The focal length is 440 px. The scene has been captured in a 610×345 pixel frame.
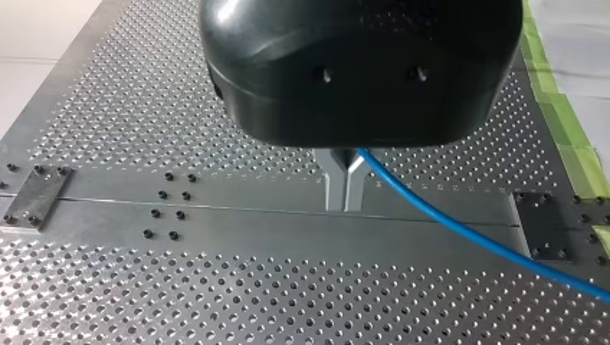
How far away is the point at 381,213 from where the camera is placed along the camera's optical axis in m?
0.545

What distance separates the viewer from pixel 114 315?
45.7 cm

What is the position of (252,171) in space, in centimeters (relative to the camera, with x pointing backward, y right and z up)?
(-58.7, -7.7, 1.9)

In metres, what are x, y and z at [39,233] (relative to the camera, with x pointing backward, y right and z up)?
(-0.519, -0.320, -0.056)

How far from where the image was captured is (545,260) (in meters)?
0.500

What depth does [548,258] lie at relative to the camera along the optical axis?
50.3 centimetres

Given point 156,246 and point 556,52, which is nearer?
point 156,246

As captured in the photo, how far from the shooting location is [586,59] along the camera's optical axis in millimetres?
774

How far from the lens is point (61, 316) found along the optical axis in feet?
1.492

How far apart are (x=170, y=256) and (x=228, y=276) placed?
73mm

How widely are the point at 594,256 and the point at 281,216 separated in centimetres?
37.0

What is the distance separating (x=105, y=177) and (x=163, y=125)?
0.374ft

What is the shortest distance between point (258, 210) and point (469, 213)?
264mm

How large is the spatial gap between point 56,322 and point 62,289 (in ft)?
0.122

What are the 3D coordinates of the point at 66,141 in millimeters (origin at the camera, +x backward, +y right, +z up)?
(-617, -342, 63)

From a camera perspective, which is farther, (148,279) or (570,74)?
(570,74)

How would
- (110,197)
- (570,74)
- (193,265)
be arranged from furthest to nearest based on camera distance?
1. (570,74)
2. (110,197)
3. (193,265)

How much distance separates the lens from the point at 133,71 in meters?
0.722

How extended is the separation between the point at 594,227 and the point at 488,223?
128 mm

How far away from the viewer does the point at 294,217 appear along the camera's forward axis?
1.768 feet

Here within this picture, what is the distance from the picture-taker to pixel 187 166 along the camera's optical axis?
1.940 feet

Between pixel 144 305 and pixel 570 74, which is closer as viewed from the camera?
pixel 144 305

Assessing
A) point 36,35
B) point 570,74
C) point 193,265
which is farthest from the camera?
point 36,35
